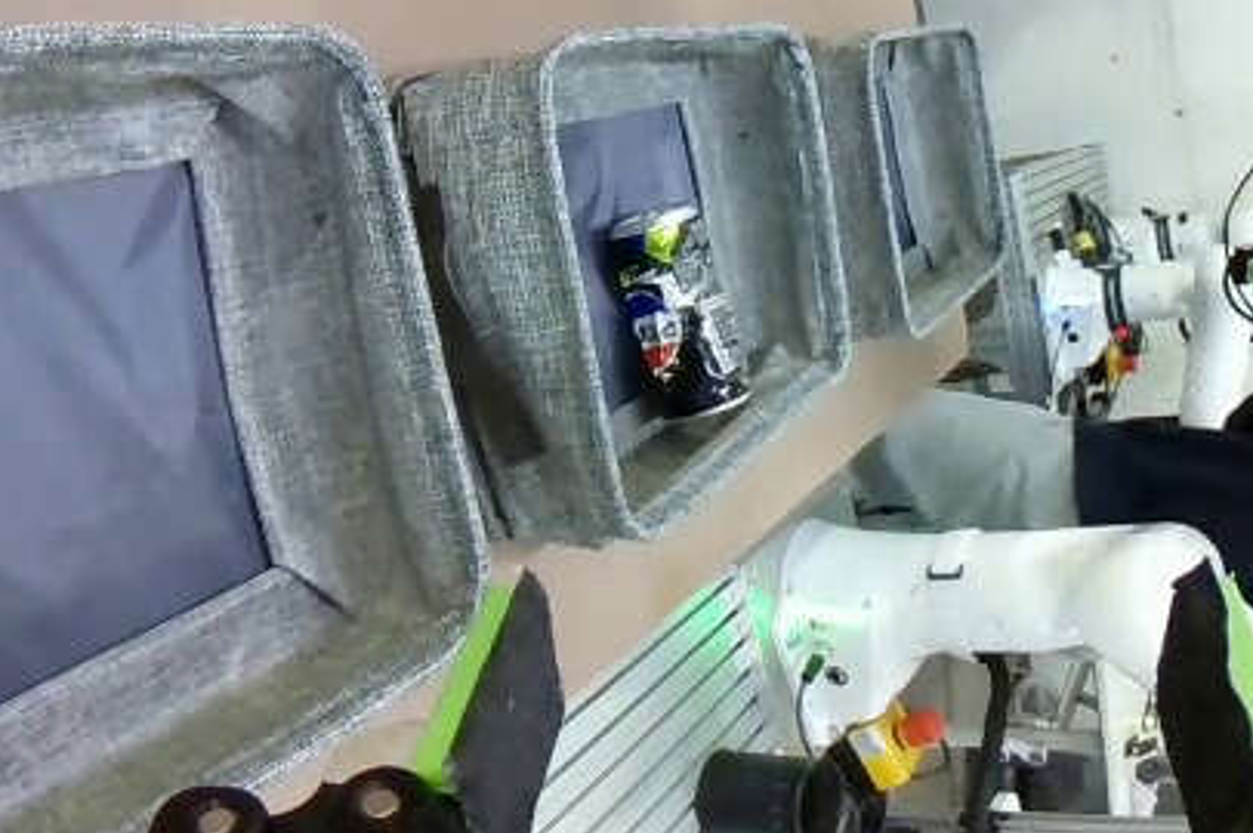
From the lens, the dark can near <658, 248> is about 581 mm away.
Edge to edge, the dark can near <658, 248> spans 55 mm.
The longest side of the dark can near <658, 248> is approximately 111 mm.
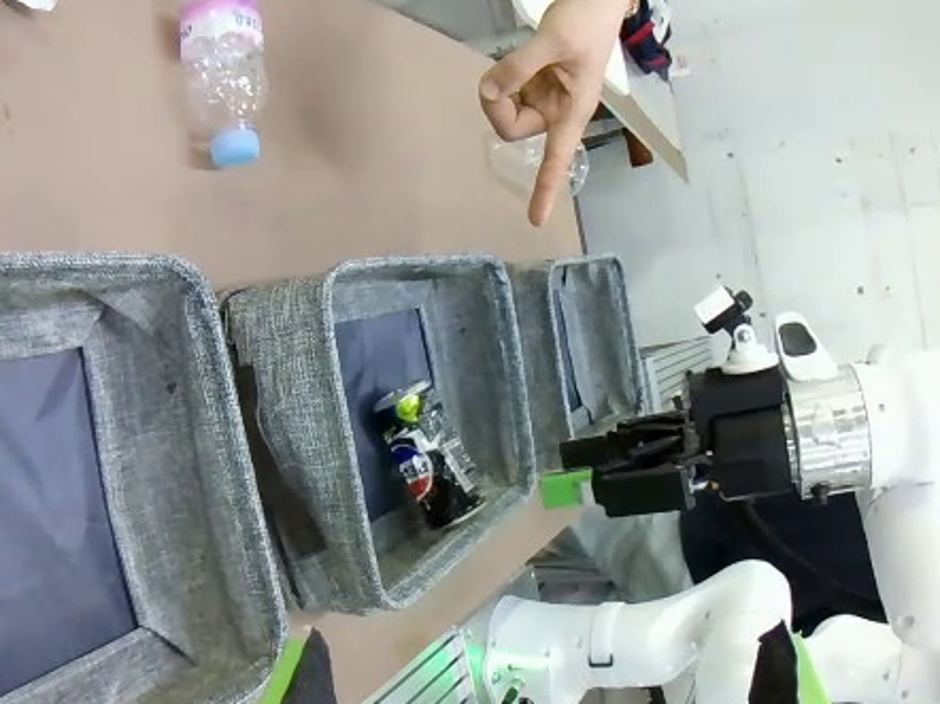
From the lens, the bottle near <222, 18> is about 417 mm away.
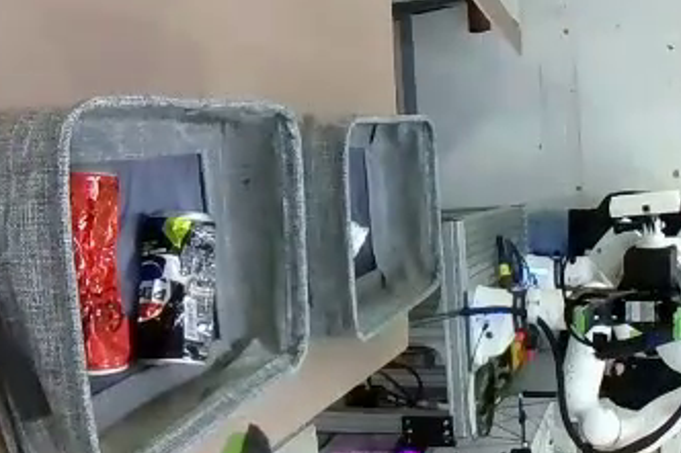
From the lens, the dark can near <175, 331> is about 506 mm away.
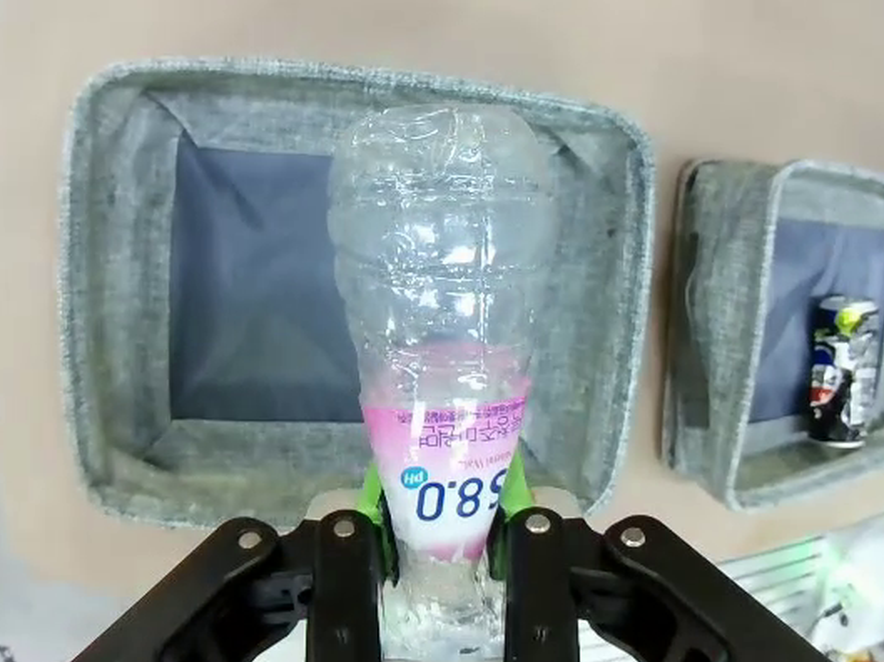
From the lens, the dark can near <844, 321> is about 367 mm away.
